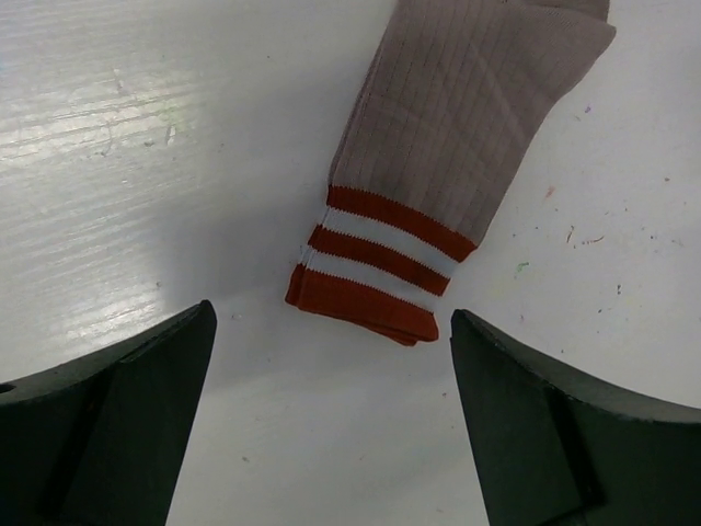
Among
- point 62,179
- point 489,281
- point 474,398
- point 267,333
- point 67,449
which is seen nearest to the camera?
point 67,449

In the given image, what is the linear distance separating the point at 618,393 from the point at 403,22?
153 millimetres

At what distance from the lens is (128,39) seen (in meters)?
0.148

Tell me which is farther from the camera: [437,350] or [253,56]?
[437,350]

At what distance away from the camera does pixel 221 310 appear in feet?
0.608

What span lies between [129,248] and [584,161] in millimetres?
211

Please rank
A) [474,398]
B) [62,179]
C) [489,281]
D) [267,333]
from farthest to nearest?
[489,281]
[267,333]
[62,179]
[474,398]

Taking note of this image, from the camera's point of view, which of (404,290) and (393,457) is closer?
(404,290)

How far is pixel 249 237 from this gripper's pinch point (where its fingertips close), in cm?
5.5

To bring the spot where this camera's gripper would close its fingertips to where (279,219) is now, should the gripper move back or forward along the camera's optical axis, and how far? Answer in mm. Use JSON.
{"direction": "forward", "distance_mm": 31}

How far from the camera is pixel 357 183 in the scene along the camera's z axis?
0.183 m

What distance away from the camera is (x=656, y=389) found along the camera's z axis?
0.895 feet

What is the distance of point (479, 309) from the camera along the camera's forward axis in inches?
8.63

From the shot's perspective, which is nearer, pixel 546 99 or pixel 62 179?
pixel 62 179

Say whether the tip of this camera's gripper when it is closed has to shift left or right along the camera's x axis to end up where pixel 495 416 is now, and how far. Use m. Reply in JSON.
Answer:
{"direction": "right", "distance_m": 0.041}

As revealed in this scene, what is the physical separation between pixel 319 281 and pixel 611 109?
16.3 centimetres

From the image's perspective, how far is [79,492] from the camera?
77mm

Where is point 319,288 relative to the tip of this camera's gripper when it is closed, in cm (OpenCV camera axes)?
(-0.7, -0.8, 3.8)

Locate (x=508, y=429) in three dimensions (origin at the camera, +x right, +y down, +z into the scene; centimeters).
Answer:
(3.6, 3.6, 9.5)

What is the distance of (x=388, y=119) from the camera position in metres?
0.179

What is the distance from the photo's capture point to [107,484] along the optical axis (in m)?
0.085

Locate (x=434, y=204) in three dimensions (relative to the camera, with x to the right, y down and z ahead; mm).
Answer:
(39, -28, 195)

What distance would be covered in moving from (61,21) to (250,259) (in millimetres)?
104

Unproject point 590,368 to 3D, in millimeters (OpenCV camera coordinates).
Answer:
(144, 61, 252)

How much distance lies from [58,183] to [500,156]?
0.182 m

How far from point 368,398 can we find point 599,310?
140 millimetres

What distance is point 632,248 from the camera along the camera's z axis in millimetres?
233
